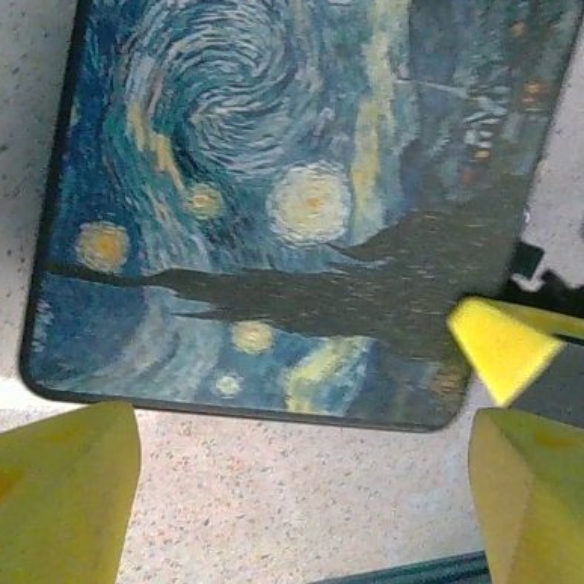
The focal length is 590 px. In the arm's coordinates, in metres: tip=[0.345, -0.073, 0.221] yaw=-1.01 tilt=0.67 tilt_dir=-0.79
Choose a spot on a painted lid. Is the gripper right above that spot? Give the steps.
Painted lid: at (295, 116)
Going straight down, the gripper lands at: (62, 223)
Offset right in the image ≈ 0.076 m
Offset up in the image ≈ 0.030 m
Image right, in the arm's axes = (cos(yaw), sin(yaw)) = (cos(-1.01), sin(-1.01)) = (0.532, -0.847)
Image up, in the arm's axes = (-sin(yaw), cos(yaw)) = (0.847, 0.532)
Move = offset right × image right + offset up × image up = 0.076 × (0.532, -0.847) + 0.030 × (0.847, 0.532) = (0.066, -0.048) m
Goal = tip + move = (0.345, -0.073) + (0.066, -0.048) = (0.411, -0.121) m
Length of the move = √(0.066² + (-0.048)²) = 0.082 m
Lined up (within 0.02 m)? 0.082 ≥ 0.02, so no
